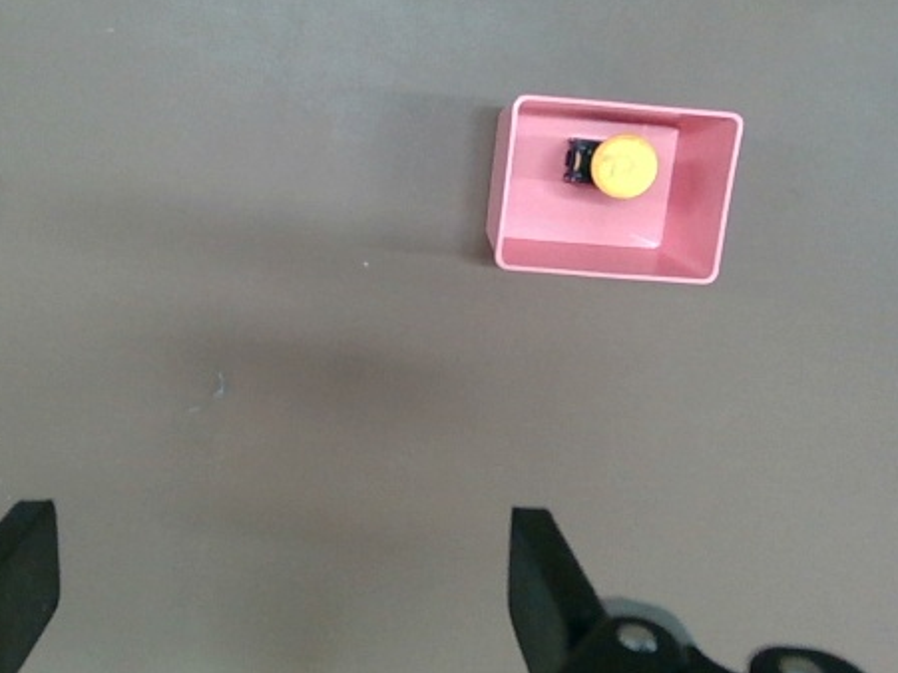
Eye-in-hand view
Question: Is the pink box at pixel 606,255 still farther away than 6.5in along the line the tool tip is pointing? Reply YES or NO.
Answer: YES

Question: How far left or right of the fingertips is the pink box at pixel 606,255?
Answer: 7.7in right

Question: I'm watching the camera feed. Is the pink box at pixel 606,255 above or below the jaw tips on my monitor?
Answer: above

